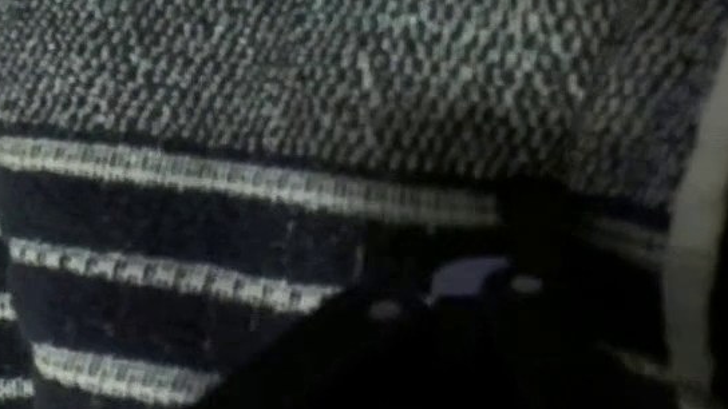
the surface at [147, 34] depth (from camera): 19.7 centimeters
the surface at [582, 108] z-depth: 16.0 centimeters
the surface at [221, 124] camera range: 18.9 centimeters
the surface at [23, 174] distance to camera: 20.9 centimeters
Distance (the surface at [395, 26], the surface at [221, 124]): 4.0 centimeters
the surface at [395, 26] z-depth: 17.3 centimeters
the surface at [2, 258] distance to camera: 23.4 centimeters
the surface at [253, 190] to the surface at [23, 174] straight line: 5.5 centimeters
